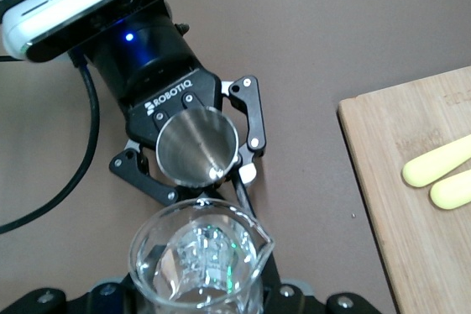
Q1. If you read the image row by row starting at the top edge, which of the cup or the jigger comes up first?
A1. the jigger

Q2. If I tell someone to run a cable straight from the camera to one object, which needs more cable, the cup or the jigger?
A2. the jigger

